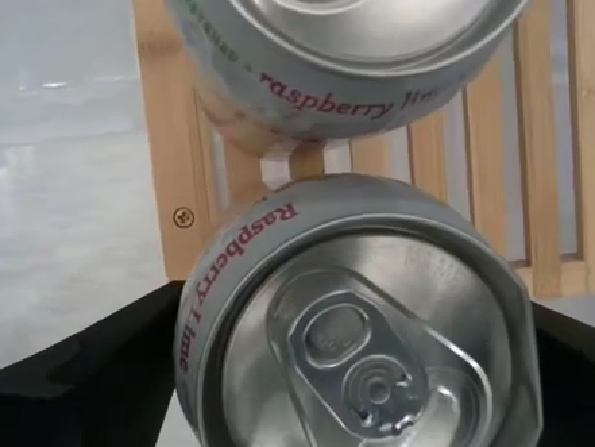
A straight line from pixel <479, 258> to the silver Raspberry Lime can near <358, 339> would be 2.4 cm long.
The camera is separated from the silver Raspberry Lime can near <358, 339> by 6.9 cm.
Pixel <437, 303> is at a depth of 7.2 cm.
Of pixel <564, 128> and pixel <146, 8>, the one with the larger depth is pixel <564, 128>.
The distance from pixel <273, 411> to pixel <221, 218> is 11.8 cm.
In the real scene, pixel <437, 303> and pixel <564, 128> are separated by 17.3 cm, point to point.
